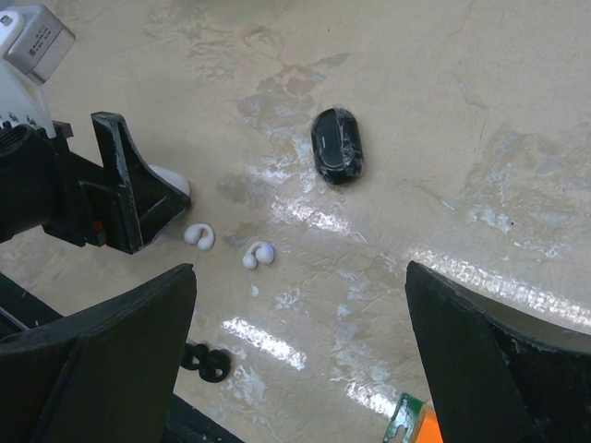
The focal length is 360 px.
Where in the image can you see any black earbuds? If it isn't there, say "unknown". (209,361)
Point to the black charging case, then give the depth in mm. If it isn't there, say "unknown". (337,145), 285 mm
Where in the image can you see any white earbuds? If it isn't there, say "unknown". (199,236)
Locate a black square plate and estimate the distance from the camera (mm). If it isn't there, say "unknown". unknown
